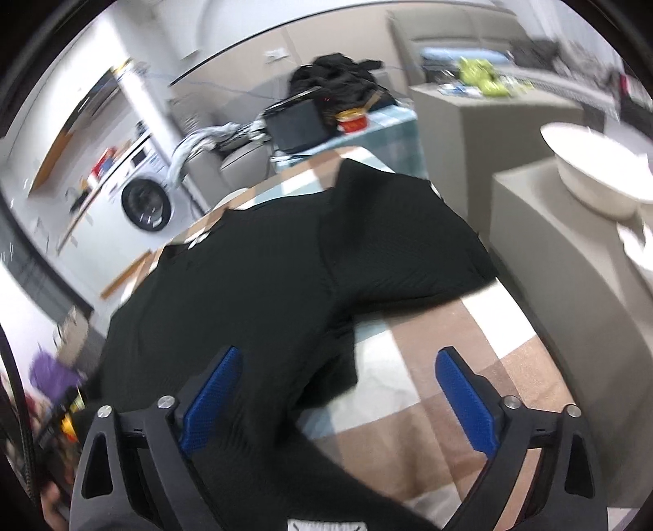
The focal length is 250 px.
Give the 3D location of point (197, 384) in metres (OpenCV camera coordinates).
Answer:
(-0.053, 0.040, 0.080)

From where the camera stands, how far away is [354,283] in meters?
0.216

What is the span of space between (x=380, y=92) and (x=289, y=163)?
696 millimetres

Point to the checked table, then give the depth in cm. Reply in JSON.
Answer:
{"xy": [469, 347], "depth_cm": 17.3}

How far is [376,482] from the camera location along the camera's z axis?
13.1cm

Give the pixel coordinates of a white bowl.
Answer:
[591, 168]

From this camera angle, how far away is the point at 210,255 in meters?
0.386

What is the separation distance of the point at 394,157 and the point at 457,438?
99.9 cm

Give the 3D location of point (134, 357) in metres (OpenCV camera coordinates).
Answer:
(-0.329, 0.126, 0.296)

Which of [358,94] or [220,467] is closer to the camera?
[220,467]

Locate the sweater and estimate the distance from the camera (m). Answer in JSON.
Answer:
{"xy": [265, 286], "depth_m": 0.280}

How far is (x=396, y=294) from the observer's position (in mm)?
197

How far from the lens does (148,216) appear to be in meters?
1.680

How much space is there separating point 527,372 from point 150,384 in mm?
417

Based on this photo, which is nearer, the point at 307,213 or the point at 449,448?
the point at 449,448

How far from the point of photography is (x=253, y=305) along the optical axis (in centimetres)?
26.9

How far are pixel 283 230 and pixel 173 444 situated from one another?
308mm

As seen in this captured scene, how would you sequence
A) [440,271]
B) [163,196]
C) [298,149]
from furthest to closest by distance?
1. [163,196]
2. [298,149]
3. [440,271]

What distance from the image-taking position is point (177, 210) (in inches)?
68.71

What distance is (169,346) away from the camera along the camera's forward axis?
0.924 ft
